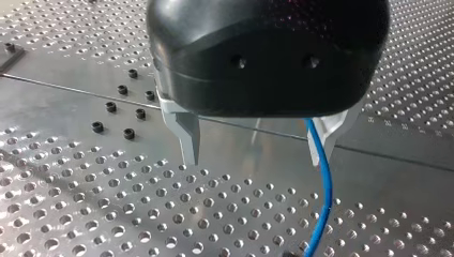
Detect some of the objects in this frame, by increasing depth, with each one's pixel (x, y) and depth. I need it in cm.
black screw: [129, 134]; 30.5 cm
black screw: [97, 126]; 30.6 cm
black screw: [140, 114]; 32.6 cm
black screw: [110, 107]; 32.7 cm
black screw: [122, 89]; 34.8 cm
black screw: [150, 94]; 35.3 cm
black screw: [10, 47]; 36.7 cm
black screw: [133, 73]; 37.0 cm

